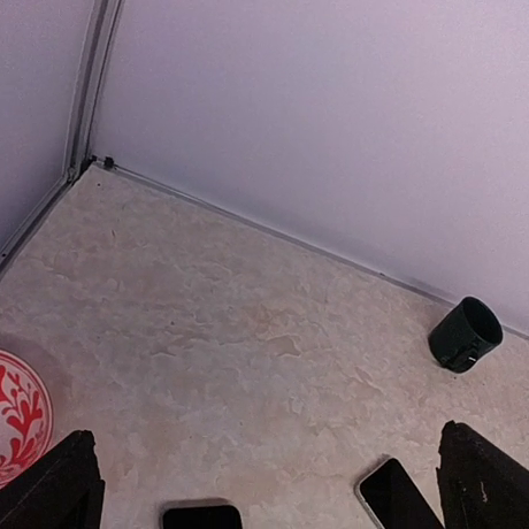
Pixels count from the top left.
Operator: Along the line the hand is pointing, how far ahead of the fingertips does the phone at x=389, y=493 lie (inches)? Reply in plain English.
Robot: To be level with the phone at x=389, y=493, the gripper must still advance 6.3 inches.
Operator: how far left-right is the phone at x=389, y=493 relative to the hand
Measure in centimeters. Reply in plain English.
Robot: With respect to the gripper tips, the lateral displacement of the phone at x=389, y=493 is 13.6 centimeters to the right.
